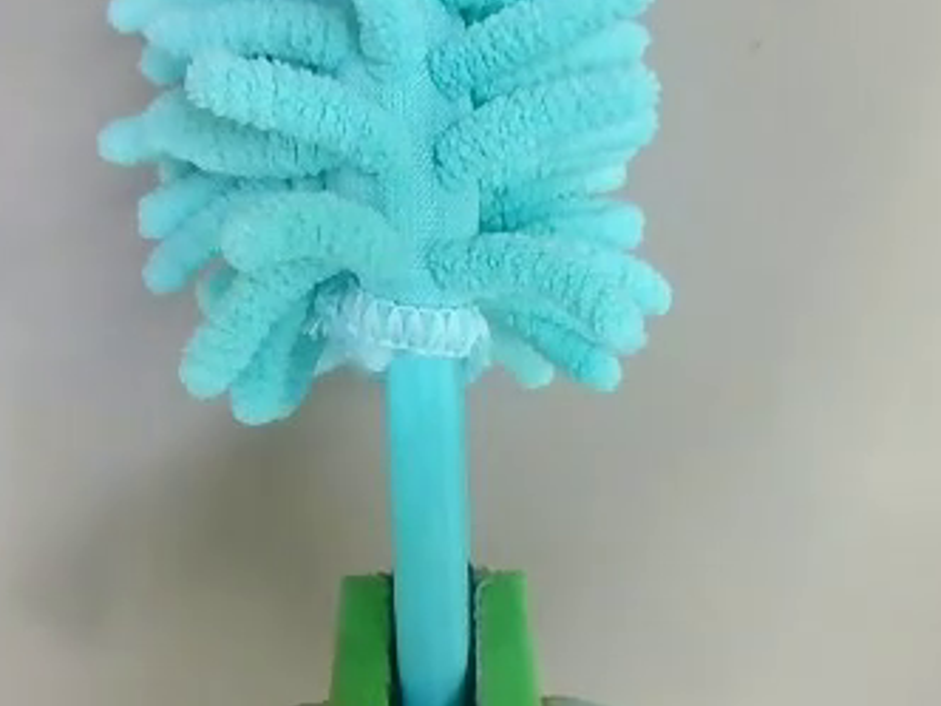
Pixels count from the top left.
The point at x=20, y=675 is 0.0 centimetres above the table.
